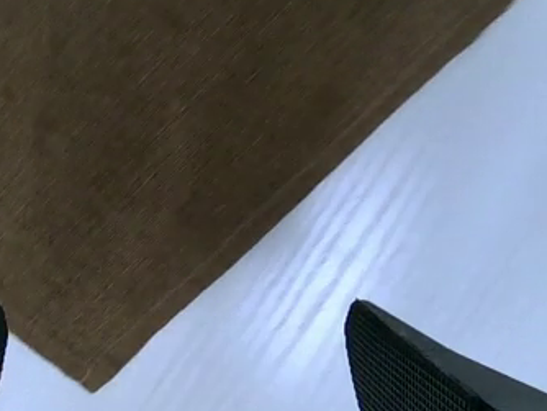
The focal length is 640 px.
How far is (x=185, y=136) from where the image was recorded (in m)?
0.21

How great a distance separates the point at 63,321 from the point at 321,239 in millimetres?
96

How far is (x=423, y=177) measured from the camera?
0.22m

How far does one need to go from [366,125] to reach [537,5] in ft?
0.21

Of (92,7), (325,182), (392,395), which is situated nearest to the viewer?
(392,395)

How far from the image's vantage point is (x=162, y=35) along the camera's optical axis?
20.2cm

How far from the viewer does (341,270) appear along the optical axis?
228 mm

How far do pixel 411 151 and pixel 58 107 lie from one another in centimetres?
11.8

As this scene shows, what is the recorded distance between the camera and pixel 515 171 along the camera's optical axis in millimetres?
227

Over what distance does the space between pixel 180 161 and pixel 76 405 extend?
10.0cm

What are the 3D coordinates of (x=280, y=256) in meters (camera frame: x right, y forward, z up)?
(0.002, 0.225, -0.018)

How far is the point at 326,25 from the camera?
0.21 m

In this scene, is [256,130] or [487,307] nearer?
[256,130]

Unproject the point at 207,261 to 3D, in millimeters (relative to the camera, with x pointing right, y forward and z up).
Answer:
(-23, 222, -19)

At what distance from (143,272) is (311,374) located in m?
0.07

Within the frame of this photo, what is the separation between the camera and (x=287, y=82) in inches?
8.29

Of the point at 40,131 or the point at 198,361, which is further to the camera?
the point at 198,361

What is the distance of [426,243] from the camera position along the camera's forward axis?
0.752 ft

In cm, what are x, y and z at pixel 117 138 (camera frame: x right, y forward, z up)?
(-5.2, 20.9, 2.2)

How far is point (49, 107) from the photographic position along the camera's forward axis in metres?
0.20

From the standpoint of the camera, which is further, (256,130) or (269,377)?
(269,377)

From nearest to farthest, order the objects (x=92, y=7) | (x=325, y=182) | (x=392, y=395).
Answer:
(x=392, y=395), (x=92, y=7), (x=325, y=182)

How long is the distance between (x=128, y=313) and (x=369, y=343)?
0.376ft
